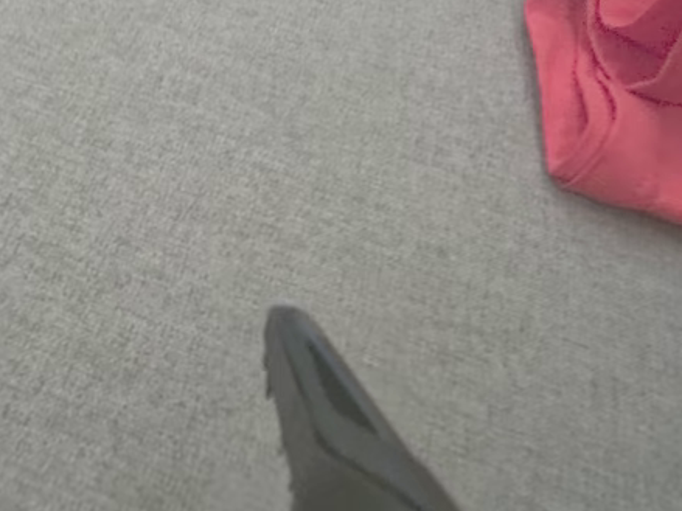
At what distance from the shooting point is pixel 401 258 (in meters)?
0.181

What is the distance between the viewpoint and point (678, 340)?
19.4 centimetres

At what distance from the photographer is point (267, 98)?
196 millimetres

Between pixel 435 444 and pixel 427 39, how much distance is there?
0.123 meters

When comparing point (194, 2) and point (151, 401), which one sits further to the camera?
point (194, 2)

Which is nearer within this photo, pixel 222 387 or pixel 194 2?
pixel 222 387

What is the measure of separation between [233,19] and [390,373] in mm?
108

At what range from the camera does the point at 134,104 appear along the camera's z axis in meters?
0.180

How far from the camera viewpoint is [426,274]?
0.593ft

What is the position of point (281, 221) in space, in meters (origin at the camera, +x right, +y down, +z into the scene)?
(-0.013, -0.008, 0.175)

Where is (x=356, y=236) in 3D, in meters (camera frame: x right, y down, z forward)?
(0.003, -0.004, 0.180)

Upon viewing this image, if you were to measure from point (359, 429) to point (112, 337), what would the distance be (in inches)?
2.92

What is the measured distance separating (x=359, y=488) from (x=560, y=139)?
15.1cm

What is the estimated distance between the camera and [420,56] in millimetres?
226

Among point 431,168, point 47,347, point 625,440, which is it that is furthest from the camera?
point 431,168

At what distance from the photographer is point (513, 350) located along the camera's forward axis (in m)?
0.178

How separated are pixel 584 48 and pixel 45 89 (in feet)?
0.480

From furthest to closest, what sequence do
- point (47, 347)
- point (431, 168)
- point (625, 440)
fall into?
point (431, 168) → point (625, 440) → point (47, 347)

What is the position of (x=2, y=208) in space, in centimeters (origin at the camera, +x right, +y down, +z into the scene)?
(-7.1, -1.0, 15.2)

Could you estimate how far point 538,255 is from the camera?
0.195m

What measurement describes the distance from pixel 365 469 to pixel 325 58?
5.94 inches

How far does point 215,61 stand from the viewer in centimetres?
19.8

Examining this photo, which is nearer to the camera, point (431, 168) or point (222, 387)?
point (222, 387)
